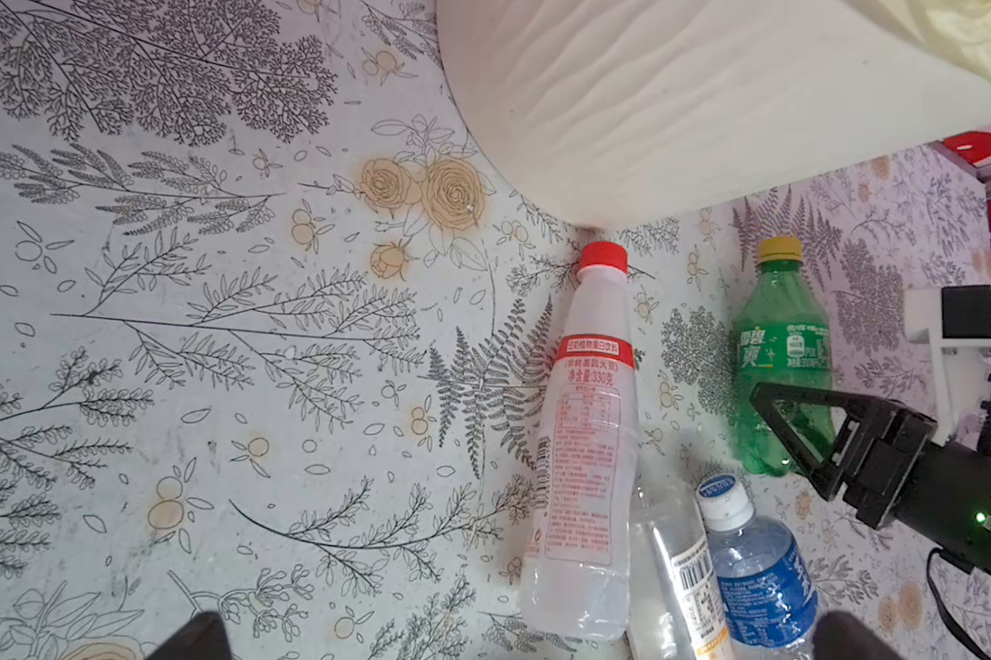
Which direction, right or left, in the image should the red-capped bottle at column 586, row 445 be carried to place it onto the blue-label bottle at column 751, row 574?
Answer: Right
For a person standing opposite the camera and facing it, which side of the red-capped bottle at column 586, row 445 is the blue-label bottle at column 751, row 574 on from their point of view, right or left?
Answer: Left
